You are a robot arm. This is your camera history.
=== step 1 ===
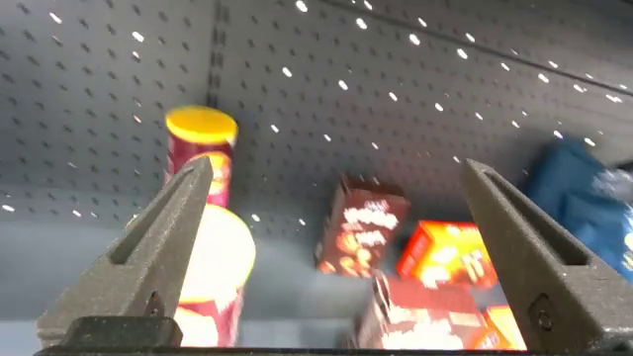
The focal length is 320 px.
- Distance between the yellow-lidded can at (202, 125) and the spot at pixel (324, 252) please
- approx 10.4 inches
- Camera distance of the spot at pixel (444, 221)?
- It's about 22.1 inches away.
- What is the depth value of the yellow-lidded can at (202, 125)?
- I'd say 13.1 inches.
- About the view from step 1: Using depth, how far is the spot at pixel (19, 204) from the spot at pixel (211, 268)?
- I'd say 15.8 inches.
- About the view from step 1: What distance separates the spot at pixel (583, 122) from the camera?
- Somewhere near 19.9 inches.
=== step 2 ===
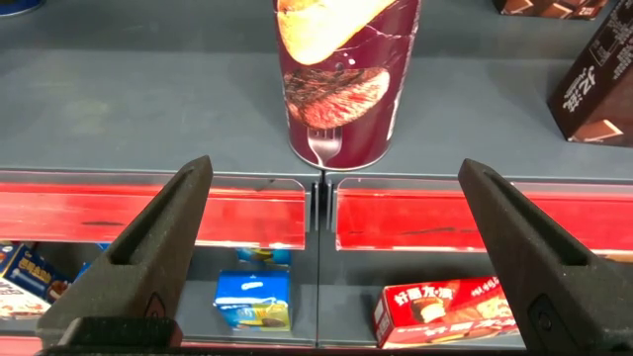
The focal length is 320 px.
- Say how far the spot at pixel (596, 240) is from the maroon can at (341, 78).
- Best guess: 7.3 inches.
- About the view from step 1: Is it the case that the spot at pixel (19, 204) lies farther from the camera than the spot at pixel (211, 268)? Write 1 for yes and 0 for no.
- 1
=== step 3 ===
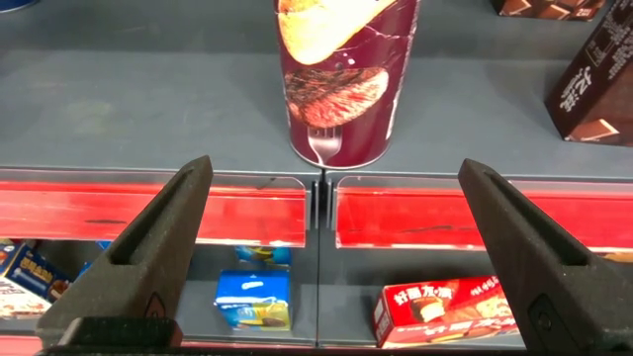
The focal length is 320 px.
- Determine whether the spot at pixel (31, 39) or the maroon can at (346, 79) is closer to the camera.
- Closer: the maroon can at (346, 79)
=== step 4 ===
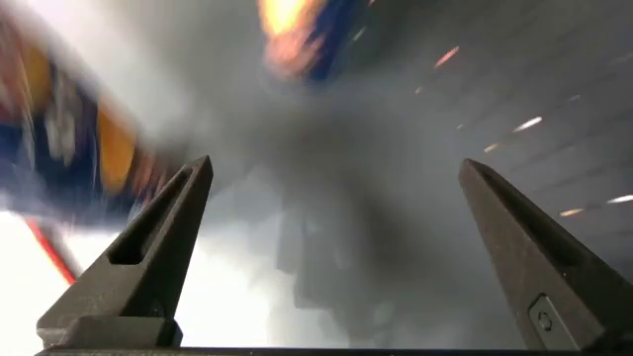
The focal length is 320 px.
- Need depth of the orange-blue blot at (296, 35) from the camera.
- It's roughly 8.9 inches from the lens.
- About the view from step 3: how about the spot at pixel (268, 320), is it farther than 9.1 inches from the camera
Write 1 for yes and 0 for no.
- 1
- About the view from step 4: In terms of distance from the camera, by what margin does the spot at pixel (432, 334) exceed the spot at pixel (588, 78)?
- The gap is 2.3 inches.
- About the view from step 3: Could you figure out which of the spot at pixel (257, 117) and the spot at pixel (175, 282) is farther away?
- The spot at pixel (257, 117) lies farther out.
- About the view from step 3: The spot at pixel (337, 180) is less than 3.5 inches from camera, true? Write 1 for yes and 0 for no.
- 0
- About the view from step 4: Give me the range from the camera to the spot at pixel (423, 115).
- The depth is 11.7 inches.
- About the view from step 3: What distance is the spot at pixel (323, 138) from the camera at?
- Approximately 7.1 inches.
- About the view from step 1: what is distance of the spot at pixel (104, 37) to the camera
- Close to 13.5 inches.
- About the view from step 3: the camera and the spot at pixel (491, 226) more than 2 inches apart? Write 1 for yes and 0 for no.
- 1
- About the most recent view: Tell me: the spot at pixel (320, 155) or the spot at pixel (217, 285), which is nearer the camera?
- It looks like the spot at pixel (217, 285) is nearer.
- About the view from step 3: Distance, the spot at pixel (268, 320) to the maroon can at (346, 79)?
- That's roughly 16.5 inches.
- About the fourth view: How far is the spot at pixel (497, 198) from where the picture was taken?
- About 3.9 inches.
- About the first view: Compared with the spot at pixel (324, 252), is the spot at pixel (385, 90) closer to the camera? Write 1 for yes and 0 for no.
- 1
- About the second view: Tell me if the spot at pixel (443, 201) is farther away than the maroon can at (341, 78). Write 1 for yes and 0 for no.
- 1
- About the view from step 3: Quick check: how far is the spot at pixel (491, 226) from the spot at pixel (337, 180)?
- Just about 4.1 inches.
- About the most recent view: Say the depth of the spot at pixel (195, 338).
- It's 8.9 inches away.
